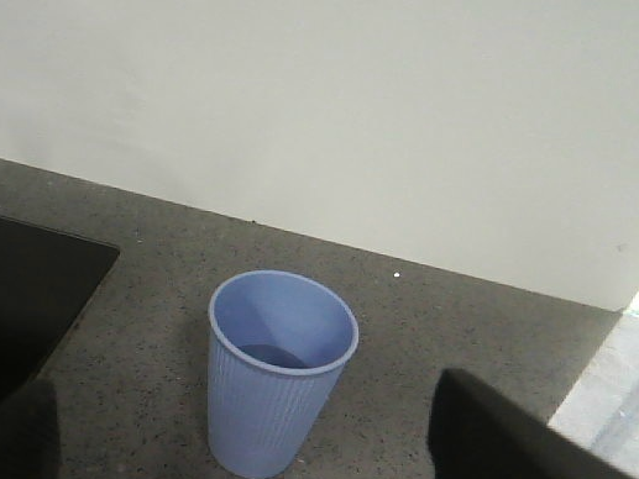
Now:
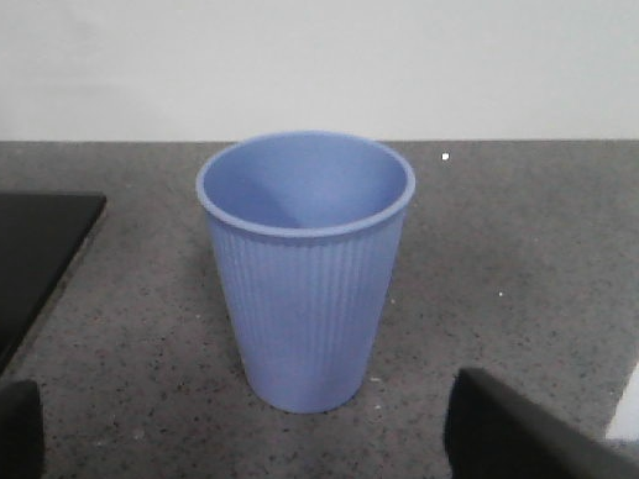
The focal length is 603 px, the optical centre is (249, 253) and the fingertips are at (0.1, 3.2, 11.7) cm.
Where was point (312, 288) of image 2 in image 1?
[272, 404]
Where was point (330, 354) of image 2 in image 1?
[274, 443]
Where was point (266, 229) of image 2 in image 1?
[252, 360]
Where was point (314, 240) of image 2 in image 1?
[282, 375]
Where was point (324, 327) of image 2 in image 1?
[274, 427]
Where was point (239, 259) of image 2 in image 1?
[227, 370]
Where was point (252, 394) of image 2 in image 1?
[209, 454]
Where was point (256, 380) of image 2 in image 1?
[215, 446]
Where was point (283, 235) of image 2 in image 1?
[262, 367]
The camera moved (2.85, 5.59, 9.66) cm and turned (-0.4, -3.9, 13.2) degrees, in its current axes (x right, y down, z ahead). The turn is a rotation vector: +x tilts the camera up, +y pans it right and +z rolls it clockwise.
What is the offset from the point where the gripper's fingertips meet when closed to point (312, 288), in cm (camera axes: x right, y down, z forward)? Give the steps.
Match in image 1: (272, 404)
Lens distortion: small
With the camera's turn undone = (272, 404) rotated by (0.4, 3.9, -13.2) degrees = (347, 387)
Shift in y = 387 - 288 = 99 px
Pixels from centre = 387 - 253 = 134 px
Depth = (focal length * move down - pixels from centre * move ahead) / shift = (603 * 5.59 - 134 * 9.66) / 99 = (3370.77 - 1294.44) / 99 = 2076.33 / 99 = 21.0 cm
Right of the camera = (x - centre x) * depth / focal length = (312 - 249) * 21.0 / 603 = 2.2 cm
Down from the camera = (y - centre y) * depth / focal length = (288 - 253) * 21.0 / 603 = 1.2 cm
From the fingertips = (right, down, depth) - fingertips = (2.2, 1.2, 21.0) - (0.1, 3.2, 11.7) = (2.1, -2.0, 9.3) cm
Between the fingers? no
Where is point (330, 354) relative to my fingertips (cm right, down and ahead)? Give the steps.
Match in image 1: (274, 443)
Lens distortion: small
With the camera's turn undone = (274, 443) rotated by (0.4, 3.9, -13.2) degrees = (357, 424)
Shift in y = 424 - 354 = 70 px
Pixels from centre = 424 - 253 = 171 px
Depth = (focal length * move down - pixels from centre * move ahead) / shift = (603 * 5.59 - 171 * 9.66) / 70 = (3370.77 - 1651.86) / 70 = 1718.91 / 70 = 24.6 cm
Right of the camera = (x - centre x) * depth / focal length = (330 - 249) * 24.6 / 603 = 3.3 cm
Down from the camera = (y - centre y) * depth / focal length = (354 - 253) * 24.6 / 603 = 4.1 cm
From the fingertips = (right, down, depth) - fingertips = (3.3, 4.1, 24.6) - (0.1, 3.2, 11.7) = (3.2, 0.9, 12.9) cm
Between the fingers? no
